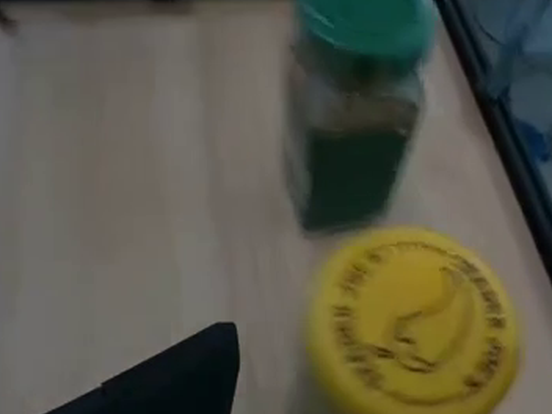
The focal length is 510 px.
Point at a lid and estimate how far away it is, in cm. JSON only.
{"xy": [414, 352], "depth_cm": 10.9}
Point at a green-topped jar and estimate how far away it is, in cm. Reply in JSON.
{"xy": [363, 8], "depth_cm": 16.1}
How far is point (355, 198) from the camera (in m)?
0.218
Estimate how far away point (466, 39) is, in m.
0.525
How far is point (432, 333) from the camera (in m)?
0.111
